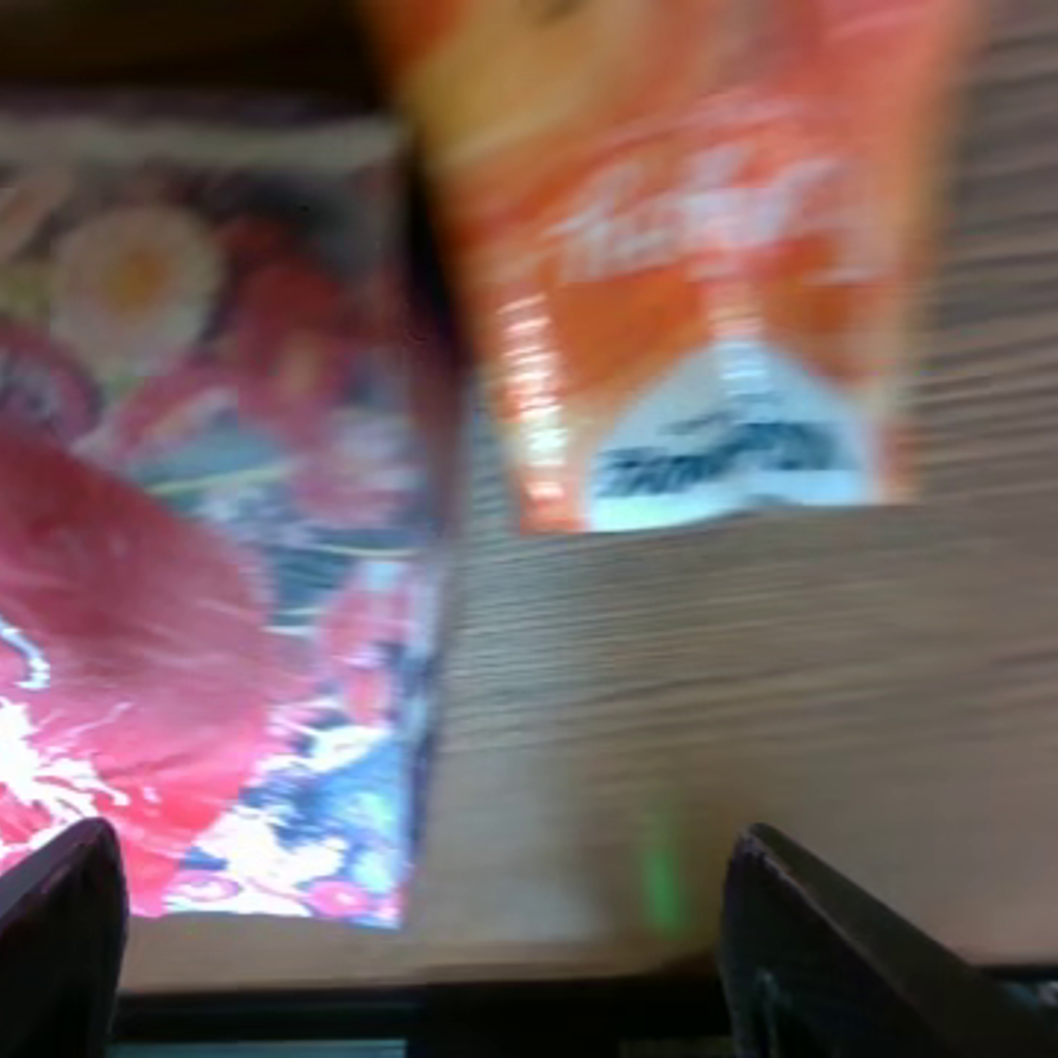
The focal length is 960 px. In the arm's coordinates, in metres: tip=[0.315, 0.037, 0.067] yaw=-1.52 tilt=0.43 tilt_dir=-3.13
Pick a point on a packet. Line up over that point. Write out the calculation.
Packet: pixel (683, 142)
Where the gripper would land: (428, 386)
Offset right in the picture ≈ 0.023 m
Offset up in the picture ≈ 0.054 m
Picture right, in the arm's axes = (cos(yaw), sin(yaw)) = (cos(-1.52), sin(-1.52)) = (0.051, -0.999)
Picture up, in the arm's axes = (-sin(yaw), cos(yaw)) = (0.999, 0.051)
Move = offset right × picture right + offset up × picture up = 0.023 × (0.051, -0.999) + 0.054 × (0.999, 0.051) = (0.055, -0.020) m
Target = tip + move = (0.315, 0.037) + (0.055, -0.020) = (0.370, 0.017) m
Distance to move = √(0.055² + (-0.020)²) = 0.059 m
Lined up before the move (within 0.02 m)? 0.059 ≥ 0.02, so no
